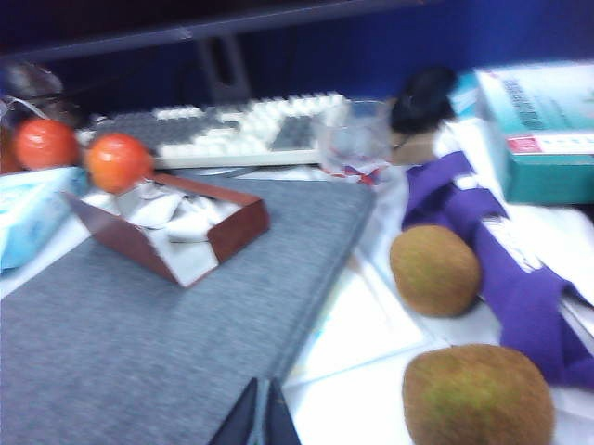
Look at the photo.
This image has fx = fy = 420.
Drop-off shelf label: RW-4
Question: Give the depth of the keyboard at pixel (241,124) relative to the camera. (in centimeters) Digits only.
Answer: 59

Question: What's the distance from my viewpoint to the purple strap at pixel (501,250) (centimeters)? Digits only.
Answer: 27

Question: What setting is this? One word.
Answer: Desk

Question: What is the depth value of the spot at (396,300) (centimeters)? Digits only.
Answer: 31

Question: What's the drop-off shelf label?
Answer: The drop-off shelf label is RW-4.

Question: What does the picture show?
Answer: A blurry view of a cluttered surface with a grey mat, an open box, round orange and brown items, a purple fabric item and a keyboard.

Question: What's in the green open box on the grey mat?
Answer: The open box on the grey mat is brown rather than green, and it holds something white.

